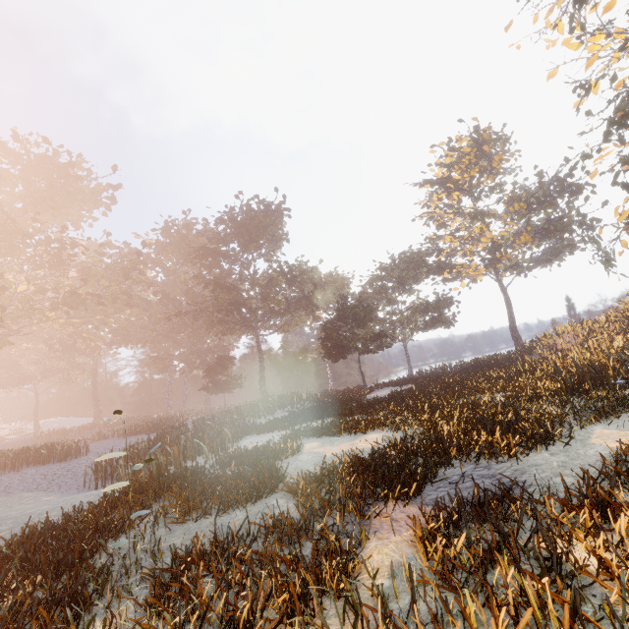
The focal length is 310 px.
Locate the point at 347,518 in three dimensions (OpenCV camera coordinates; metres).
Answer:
(0.55, 3.41, 5.26)

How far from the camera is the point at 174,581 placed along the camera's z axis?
418 cm

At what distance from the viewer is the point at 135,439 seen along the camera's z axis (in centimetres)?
2819

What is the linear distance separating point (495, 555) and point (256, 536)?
3366 millimetres

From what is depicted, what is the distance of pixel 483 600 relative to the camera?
3.00 metres

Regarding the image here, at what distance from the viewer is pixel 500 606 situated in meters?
2.77

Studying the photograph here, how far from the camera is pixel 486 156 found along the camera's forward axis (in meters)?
42.8

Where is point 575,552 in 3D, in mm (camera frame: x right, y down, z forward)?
(2773, 2532, 3342)

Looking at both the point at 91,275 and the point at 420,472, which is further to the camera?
the point at 91,275

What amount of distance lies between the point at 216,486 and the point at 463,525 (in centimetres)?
594

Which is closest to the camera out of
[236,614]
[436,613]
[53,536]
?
[436,613]

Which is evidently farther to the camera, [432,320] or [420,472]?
[432,320]

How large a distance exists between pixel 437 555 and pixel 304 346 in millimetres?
50187

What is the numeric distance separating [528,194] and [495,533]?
5463cm

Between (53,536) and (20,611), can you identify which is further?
(53,536)

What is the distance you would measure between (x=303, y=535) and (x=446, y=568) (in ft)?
6.85

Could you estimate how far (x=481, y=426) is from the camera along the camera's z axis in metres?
8.05

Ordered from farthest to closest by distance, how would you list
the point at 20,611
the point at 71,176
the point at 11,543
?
the point at 71,176, the point at 11,543, the point at 20,611

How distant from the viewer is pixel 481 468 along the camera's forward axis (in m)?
6.10

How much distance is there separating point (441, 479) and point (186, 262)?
57.8 metres

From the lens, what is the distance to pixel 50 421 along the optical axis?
69.9 m

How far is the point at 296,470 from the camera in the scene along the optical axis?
26.9 feet

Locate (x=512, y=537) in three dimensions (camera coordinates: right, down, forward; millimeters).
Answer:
(2040, 2293, 3240)
